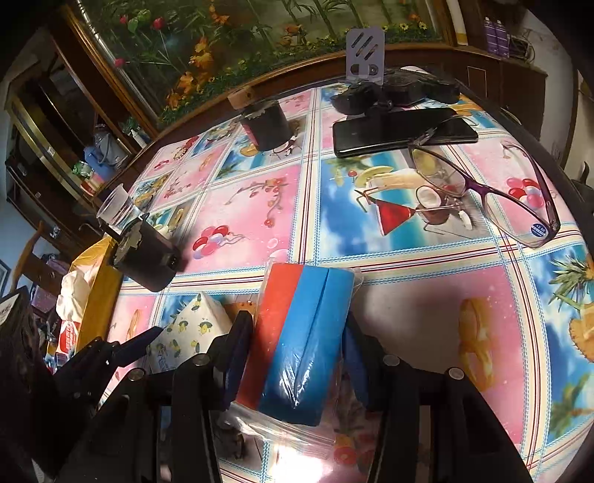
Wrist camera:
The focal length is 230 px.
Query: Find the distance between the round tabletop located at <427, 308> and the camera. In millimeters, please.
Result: 112 millimeters
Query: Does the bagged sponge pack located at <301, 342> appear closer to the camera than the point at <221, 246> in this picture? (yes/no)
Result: Yes
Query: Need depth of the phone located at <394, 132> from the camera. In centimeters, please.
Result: 19.9 centimeters
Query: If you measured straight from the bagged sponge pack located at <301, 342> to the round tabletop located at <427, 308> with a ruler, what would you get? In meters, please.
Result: 0.075 meters
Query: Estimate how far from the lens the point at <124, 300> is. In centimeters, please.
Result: 23.6 centimeters
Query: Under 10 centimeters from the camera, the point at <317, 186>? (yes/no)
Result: No
